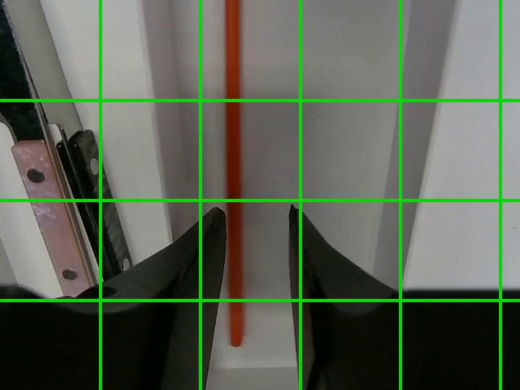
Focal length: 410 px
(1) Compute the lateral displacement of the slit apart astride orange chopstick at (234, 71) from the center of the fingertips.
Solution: Around 0.007 m to the left.
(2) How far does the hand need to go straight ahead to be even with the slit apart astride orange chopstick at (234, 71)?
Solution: 0.033 m from the fingertips.
